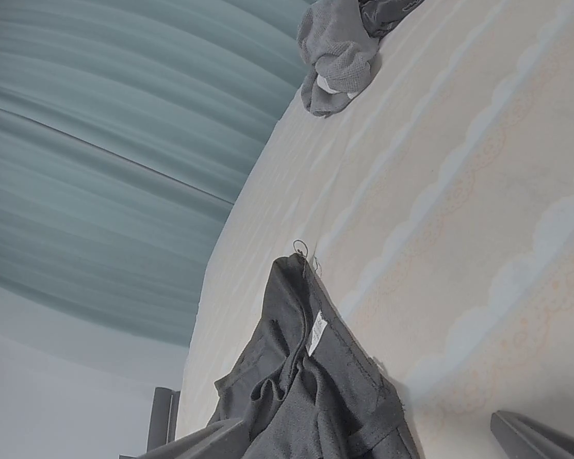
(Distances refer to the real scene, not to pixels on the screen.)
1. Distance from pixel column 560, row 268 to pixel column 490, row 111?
4.1in
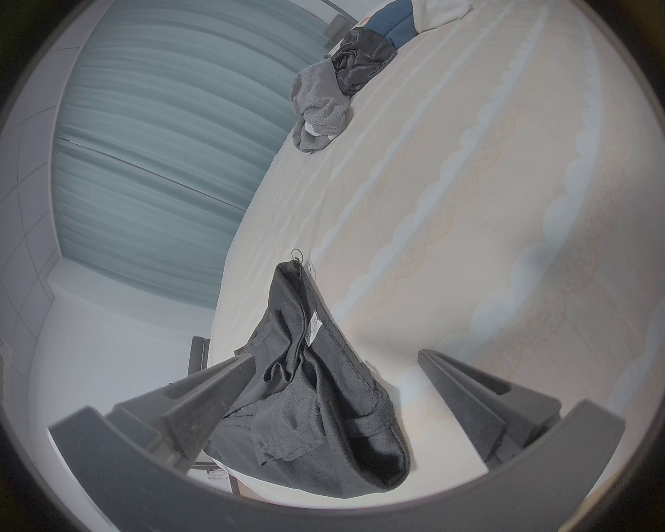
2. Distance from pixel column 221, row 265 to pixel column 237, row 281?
61.0in
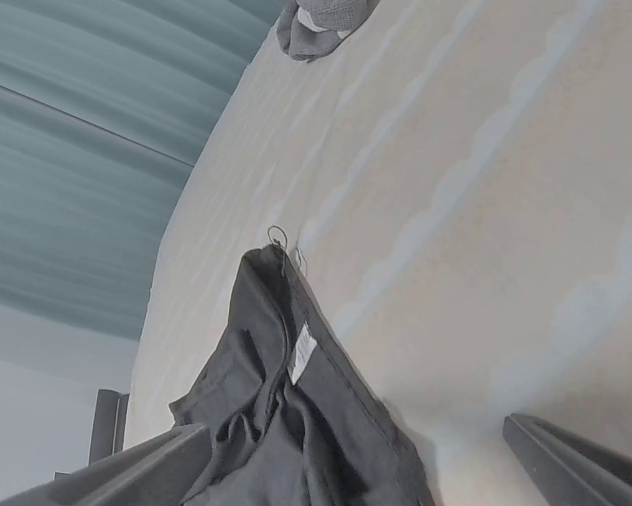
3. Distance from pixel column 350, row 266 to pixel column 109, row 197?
75.0in
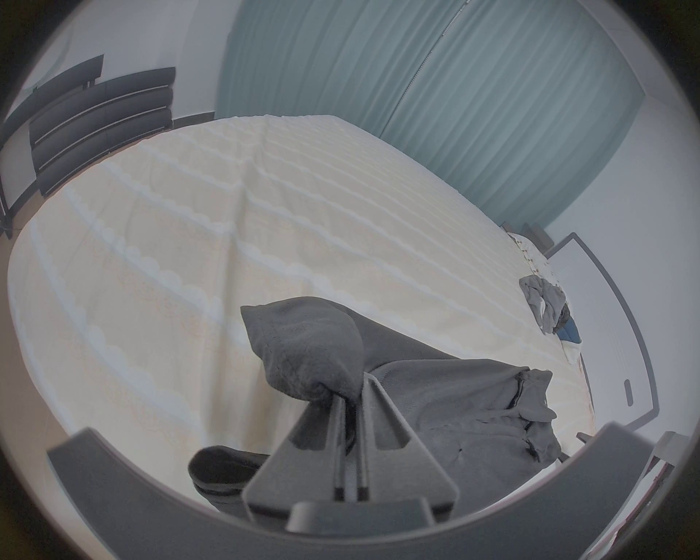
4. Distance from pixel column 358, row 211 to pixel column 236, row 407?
12.1in
